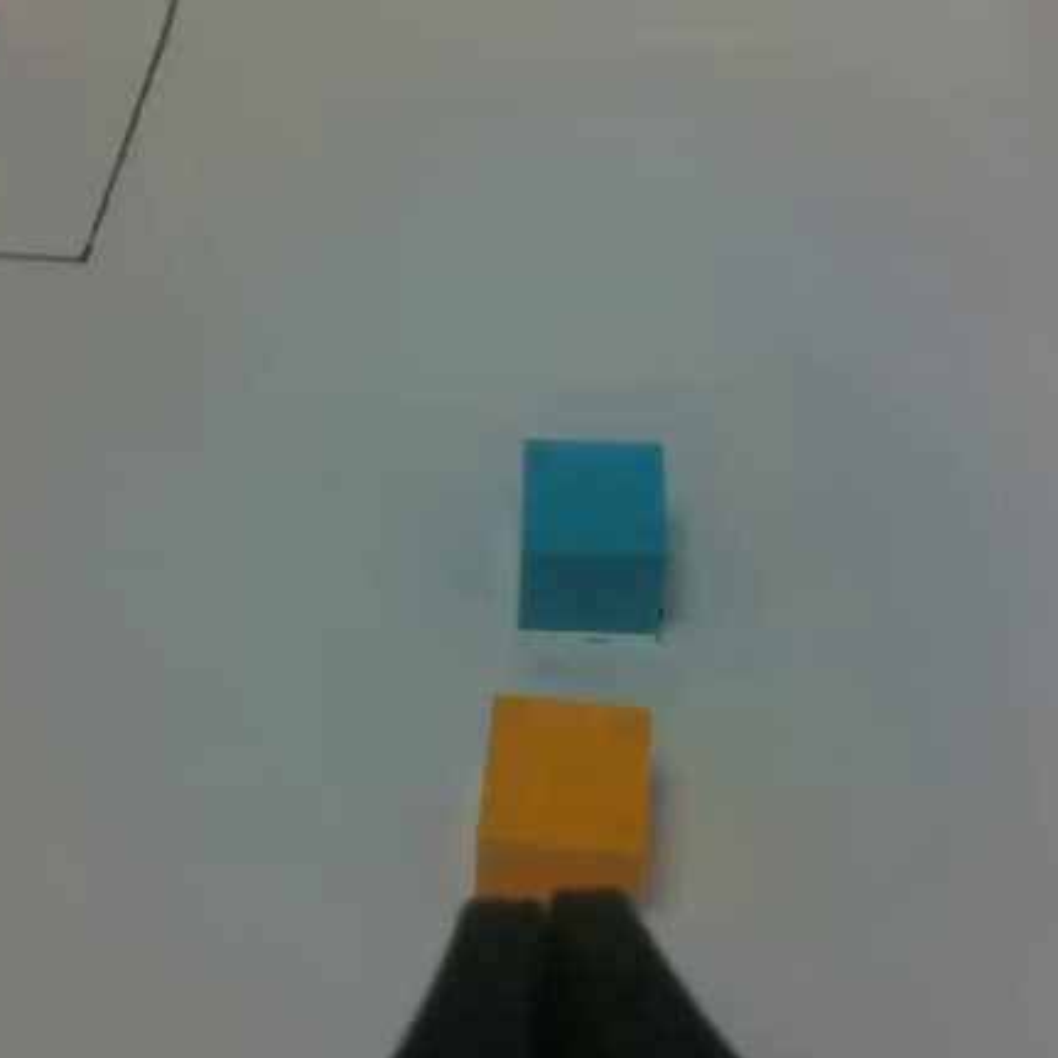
Does the blue cube seen at (595, 521) surpass 7.9 centimeters in width? Write 1 for yes and 0 for no.
0
I need the actual distance from the orange block seen at (568, 774) to the blue cube seen at (595, 521), not the on-screen one. Use a full sentence.
A string stretched from the orange block seen at (568, 774) to the blue cube seen at (595, 521) would measure 8.0 centimeters.
